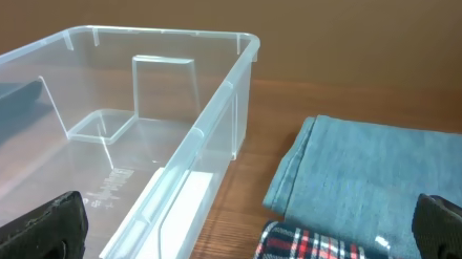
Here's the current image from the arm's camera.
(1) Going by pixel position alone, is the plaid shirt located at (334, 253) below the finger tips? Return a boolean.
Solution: True
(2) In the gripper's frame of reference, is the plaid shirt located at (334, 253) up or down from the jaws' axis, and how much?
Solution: 14.0 cm down
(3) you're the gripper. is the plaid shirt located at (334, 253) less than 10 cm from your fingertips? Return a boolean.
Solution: False
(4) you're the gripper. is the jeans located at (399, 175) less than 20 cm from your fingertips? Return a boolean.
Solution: False
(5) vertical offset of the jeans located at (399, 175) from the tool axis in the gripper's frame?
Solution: 14.7 cm down
